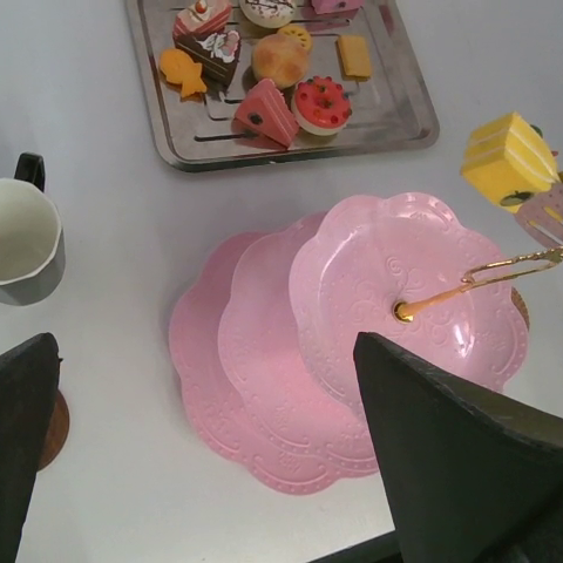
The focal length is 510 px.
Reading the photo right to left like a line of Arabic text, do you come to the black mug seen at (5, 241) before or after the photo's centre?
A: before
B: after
B: after

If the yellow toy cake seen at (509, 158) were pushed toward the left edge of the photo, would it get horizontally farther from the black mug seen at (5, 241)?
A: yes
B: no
B: no

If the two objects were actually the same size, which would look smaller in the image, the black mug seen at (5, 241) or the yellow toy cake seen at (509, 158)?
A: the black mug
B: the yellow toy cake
A: the black mug

